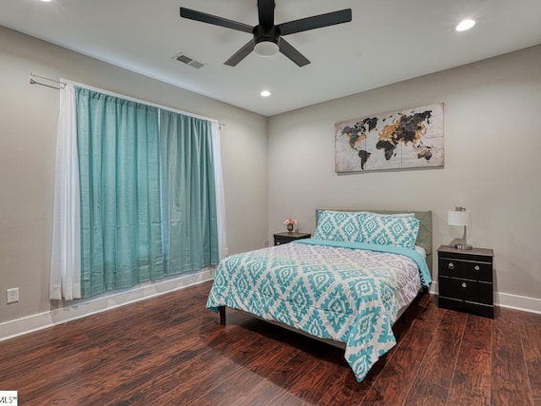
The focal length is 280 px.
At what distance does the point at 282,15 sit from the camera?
248 centimetres

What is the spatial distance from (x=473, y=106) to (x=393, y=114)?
92 centimetres

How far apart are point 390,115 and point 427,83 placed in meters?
0.57

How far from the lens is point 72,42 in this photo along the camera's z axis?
2.91 metres

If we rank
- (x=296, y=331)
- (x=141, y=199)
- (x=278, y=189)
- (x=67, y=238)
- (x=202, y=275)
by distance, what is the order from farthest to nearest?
(x=278, y=189), (x=202, y=275), (x=141, y=199), (x=67, y=238), (x=296, y=331)

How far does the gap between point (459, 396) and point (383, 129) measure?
320cm

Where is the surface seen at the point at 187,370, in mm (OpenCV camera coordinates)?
(-603, 1224, 2094)

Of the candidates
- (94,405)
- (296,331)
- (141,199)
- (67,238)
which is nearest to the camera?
(94,405)

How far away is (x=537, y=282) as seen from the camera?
9.81 ft

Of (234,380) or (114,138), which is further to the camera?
(114,138)

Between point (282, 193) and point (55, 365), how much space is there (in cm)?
386

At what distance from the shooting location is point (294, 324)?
2282 mm

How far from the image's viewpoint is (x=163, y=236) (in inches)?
150

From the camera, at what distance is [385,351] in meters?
1.91

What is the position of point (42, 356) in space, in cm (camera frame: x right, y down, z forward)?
(-185, 124, 234)

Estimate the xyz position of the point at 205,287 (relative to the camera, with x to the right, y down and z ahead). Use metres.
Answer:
(-0.92, 1.21, 4.10)

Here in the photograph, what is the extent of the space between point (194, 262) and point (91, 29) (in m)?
2.94

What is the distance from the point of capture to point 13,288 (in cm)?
270

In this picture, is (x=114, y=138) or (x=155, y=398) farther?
(x=114, y=138)

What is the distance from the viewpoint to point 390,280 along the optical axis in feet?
7.19

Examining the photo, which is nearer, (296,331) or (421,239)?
(296,331)

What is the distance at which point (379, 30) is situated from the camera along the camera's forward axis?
106 inches

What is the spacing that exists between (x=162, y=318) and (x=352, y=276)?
2105 mm
